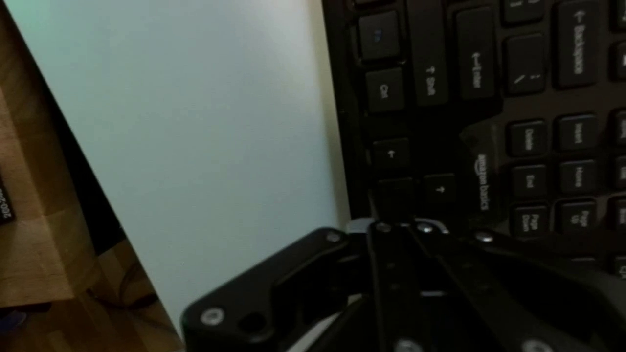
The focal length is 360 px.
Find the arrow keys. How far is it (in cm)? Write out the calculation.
Location: (440, 189)
Edge pixels: (425, 190), (455, 187)
Apparent size = √((455 − 425)² + (190 − 187)²) = 30 px
True size ≈ 1.4 cm
Distance from the camera = focal length × true size / apparent size = 360 × 1.4 / 30 = 16.8 cm
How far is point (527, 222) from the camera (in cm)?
16.3
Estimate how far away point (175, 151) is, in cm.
20.1
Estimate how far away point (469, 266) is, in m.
0.10
